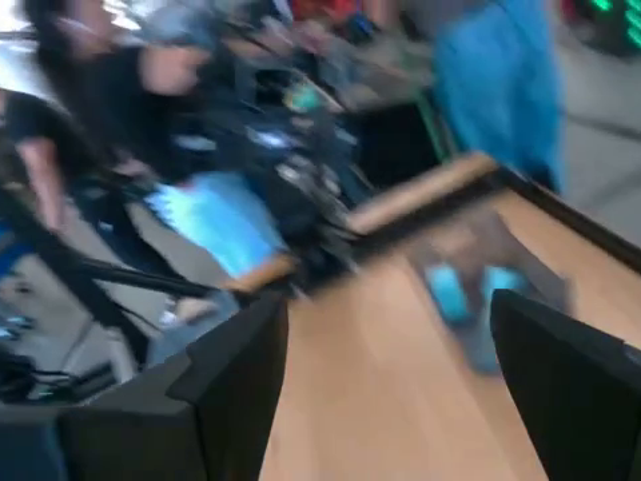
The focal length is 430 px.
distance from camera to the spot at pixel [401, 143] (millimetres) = 2579
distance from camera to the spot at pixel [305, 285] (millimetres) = 755
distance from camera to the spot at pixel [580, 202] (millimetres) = 1861
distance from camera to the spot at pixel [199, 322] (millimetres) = 757
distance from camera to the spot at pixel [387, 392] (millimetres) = 512
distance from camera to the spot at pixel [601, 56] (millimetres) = 3095
